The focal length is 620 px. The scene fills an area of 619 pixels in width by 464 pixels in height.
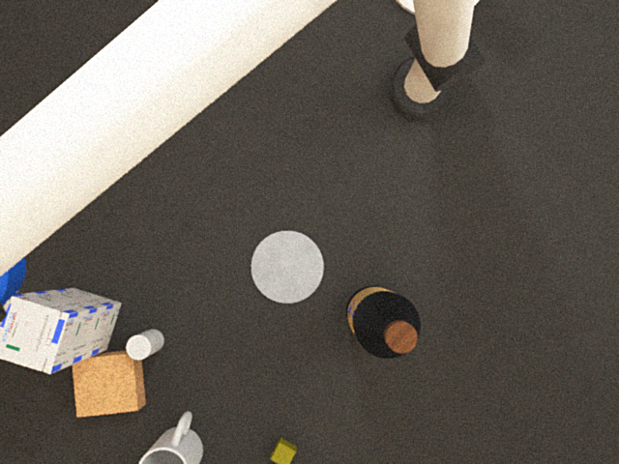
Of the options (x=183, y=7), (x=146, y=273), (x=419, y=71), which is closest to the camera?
(x=183, y=7)

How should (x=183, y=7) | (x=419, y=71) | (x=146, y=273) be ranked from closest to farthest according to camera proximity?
(x=183, y=7) < (x=419, y=71) < (x=146, y=273)

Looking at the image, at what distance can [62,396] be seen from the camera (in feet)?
2.953

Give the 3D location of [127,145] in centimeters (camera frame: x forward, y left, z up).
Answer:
(29.7, 8.7, 4.1)

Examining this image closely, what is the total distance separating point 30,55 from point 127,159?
0.736 meters

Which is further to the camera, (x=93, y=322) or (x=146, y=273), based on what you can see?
(x=146, y=273)

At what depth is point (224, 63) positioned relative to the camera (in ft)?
0.950

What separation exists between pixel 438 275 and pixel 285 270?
221 millimetres

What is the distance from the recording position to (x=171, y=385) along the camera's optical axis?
0.900 meters

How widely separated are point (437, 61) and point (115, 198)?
0.502 metres

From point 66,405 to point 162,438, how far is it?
6.44 inches

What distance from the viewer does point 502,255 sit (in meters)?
0.906

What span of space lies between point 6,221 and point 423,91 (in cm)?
63.3

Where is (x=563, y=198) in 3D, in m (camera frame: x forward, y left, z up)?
(0.909, -0.369, 0.049)

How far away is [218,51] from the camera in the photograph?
0.932 feet

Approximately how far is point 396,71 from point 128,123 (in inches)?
25.84

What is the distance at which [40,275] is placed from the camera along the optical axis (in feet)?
2.981

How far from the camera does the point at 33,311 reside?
711mm

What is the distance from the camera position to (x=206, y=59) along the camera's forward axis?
284mm

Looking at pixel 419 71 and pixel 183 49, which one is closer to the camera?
pixel 183 49

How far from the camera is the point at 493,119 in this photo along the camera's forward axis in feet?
3.003

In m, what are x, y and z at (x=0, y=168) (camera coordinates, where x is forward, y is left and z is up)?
(0.293, 0.145, 0.030)
